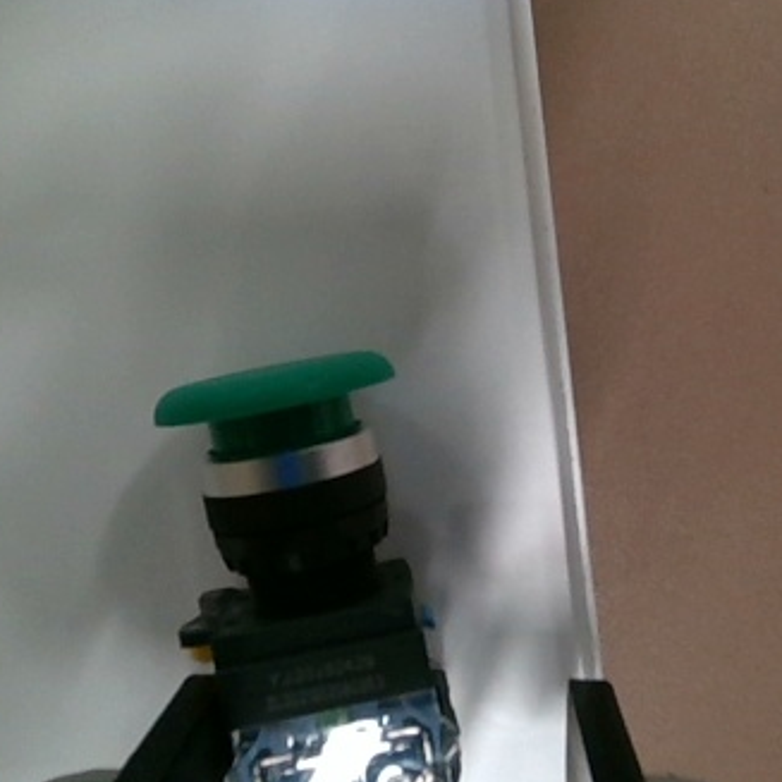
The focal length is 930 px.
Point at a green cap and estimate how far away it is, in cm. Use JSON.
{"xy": [273, 410], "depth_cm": 14.9}
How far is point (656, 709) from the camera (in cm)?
25.5
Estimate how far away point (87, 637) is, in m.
0.175
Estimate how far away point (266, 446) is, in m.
0.150
